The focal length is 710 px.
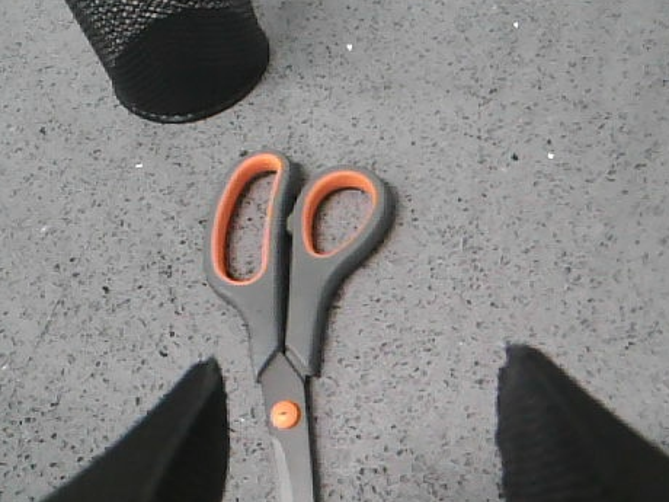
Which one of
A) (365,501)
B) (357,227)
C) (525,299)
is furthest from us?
(357,227)

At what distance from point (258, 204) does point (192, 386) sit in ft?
0.72

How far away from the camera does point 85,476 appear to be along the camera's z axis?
3.27 inches

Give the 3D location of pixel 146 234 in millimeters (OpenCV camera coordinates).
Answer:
(-83, -7, 321)

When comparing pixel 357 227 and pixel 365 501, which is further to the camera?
pixel 357 227

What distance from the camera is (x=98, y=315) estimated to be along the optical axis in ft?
0.99

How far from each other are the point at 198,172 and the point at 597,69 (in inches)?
7.60

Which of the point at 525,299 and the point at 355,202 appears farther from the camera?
the point at 355,202

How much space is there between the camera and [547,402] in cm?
9.3

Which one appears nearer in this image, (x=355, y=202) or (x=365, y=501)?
(x=365, y=501)

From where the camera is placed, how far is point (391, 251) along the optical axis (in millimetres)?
294

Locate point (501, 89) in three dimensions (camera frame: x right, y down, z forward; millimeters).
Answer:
(79, -76, 330)

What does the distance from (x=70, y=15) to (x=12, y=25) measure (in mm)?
35

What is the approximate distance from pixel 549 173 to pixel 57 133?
0.24 metres

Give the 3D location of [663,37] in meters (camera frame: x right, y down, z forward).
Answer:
(0.156, -0.101, 0.329)

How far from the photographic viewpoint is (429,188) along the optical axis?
30.7cm

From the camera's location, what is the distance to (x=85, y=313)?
30.4 cm

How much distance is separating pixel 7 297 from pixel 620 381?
0.25m

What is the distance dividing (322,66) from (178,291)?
138 millimetres

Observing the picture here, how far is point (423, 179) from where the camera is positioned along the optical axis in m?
0.31

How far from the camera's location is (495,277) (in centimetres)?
27.8

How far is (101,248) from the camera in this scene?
12.63 inches

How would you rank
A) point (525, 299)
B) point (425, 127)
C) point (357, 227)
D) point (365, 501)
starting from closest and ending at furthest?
point (365, 501), point (525, 299), point (357, 227), point (425, 127)
